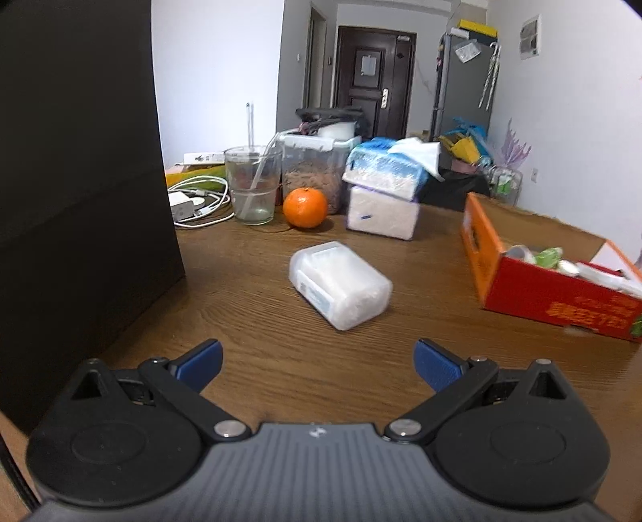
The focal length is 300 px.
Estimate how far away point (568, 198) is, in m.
1.106
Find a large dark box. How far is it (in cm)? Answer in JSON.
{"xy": [80, 181], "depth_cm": 16.6}
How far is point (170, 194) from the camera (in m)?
0.445
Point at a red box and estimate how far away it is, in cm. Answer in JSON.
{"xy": [558, 297], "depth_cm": 26.0}
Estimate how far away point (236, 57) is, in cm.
216.1
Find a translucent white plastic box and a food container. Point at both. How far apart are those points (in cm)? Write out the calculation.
Translucent white plastic box: pixel (340, 284), depth ≈ 26.9 cm
Food container: pixel (317, 169), depth ≈ 45.2 cm
Gap across the image ≈ 17.0 cm
Depth gap = 45.2 - 26.9 = 18.3 cm
Total distance = sqrt(gap across the image^2 + depth gap^2) = sqrt(17.0^2 + 18.3^2) = 25.0 cm
